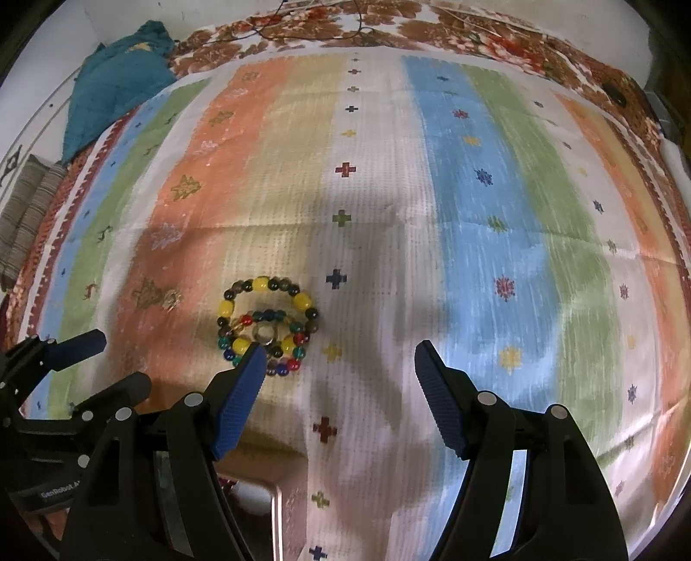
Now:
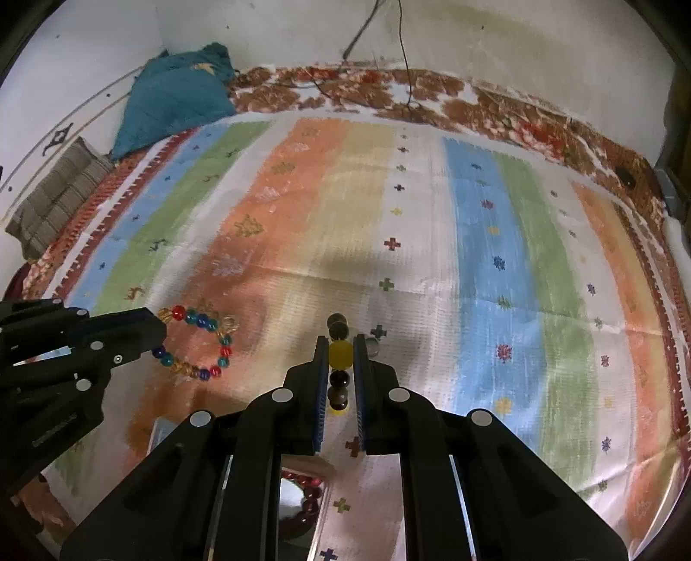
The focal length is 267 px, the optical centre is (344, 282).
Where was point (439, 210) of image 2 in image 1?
[402, 125]
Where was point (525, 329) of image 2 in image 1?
[528, 256]
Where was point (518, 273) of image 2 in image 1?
[510, 188]
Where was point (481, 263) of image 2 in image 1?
[461, 179]
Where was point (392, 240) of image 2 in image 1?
[345, 165]
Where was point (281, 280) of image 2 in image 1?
[221, 237]
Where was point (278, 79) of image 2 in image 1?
[218, 37]
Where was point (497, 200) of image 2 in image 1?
[471, 109]
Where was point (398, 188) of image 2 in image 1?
[351, 109]
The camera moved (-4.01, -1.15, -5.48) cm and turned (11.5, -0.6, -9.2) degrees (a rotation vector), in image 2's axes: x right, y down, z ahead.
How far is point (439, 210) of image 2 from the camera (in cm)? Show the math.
Match in image 1: (402, 125)
Lens distortion: too large to triangulate
Estimated depth ≈ 34.7 cm
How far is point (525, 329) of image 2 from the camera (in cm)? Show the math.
Match in image 1: (528, 256)
Lens distortion: too large to triangulate
Estimated depth ≈ 24.9 cm
